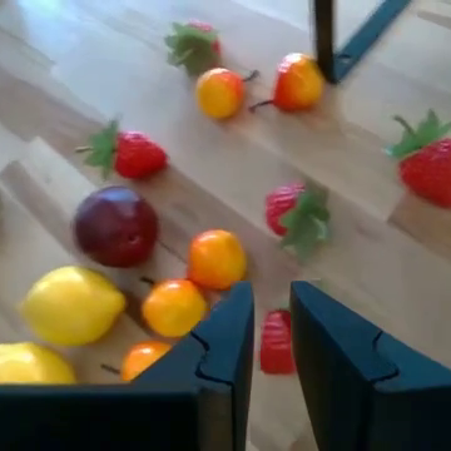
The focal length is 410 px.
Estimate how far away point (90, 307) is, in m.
0.210
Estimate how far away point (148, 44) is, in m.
0.323
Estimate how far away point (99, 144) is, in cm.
25.4
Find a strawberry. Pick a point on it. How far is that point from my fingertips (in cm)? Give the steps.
Where the fingertips would meet: at (279, 295), depth ≈ 10.9 cm
Strawberry: at (276, 343), depth ≈ 18.6 cm
Forward = object depth − fingertip depth = 18.6 − 10.9 = 7.7 cm
Right of the fingertips ≈ 0.6 cm
Down from the fingertips ≈ 3.5 cm
Distance = √(forward² + right² + down²) = √(7.7² + 0.6² + 3.5²) = 8.5 cm
